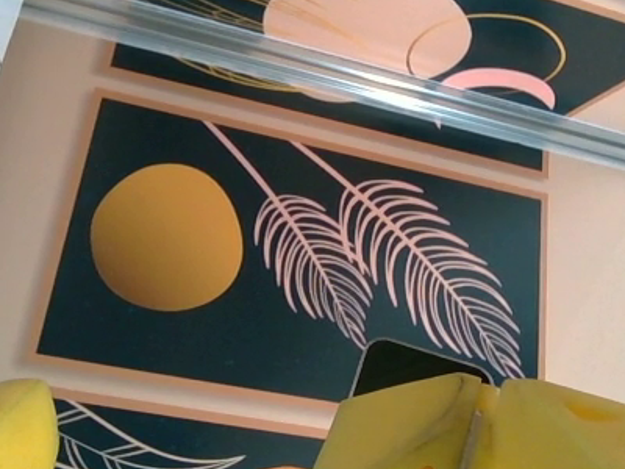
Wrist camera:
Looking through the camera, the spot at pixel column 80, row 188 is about 70 cm away.
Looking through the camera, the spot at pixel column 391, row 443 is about 11 cm away.
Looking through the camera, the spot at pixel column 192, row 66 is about 77 cm away.
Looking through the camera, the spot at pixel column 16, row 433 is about 8 cm away.
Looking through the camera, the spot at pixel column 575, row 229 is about 89 cm away.
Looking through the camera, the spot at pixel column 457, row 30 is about 72 cm away.
